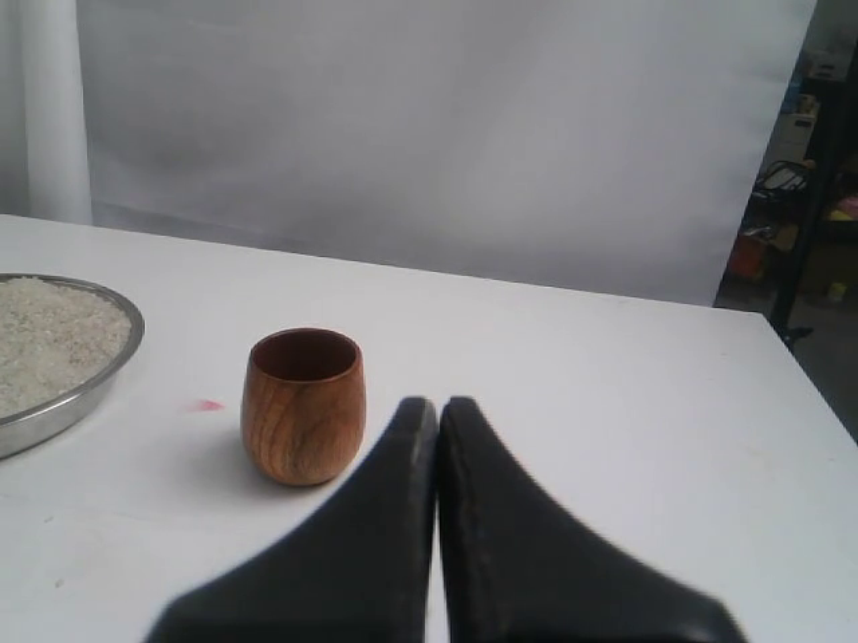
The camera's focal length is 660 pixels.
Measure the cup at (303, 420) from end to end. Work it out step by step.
Actual size ~ 9.7 cm
Edge pixels: (303, 328), (303, 486)
Size in pixels = 486 - 328 = 158 px
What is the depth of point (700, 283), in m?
0.795
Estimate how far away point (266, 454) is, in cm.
37.1
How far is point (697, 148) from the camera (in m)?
0.733
